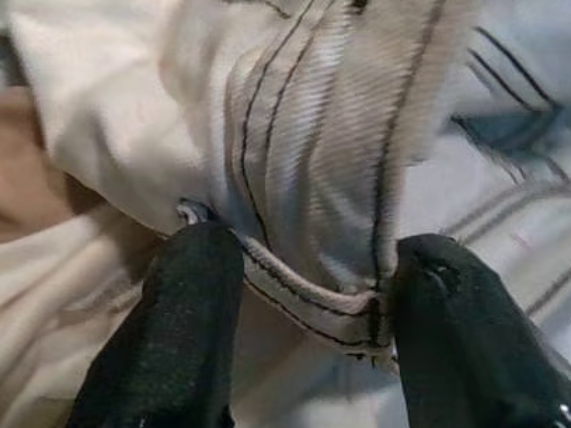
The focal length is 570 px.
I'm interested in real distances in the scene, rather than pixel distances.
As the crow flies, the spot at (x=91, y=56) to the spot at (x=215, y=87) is 3.1 inches.
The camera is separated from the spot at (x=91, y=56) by 6.7 inches.
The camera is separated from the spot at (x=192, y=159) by 4.3 inches.
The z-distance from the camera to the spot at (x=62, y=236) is 6.3 inches.
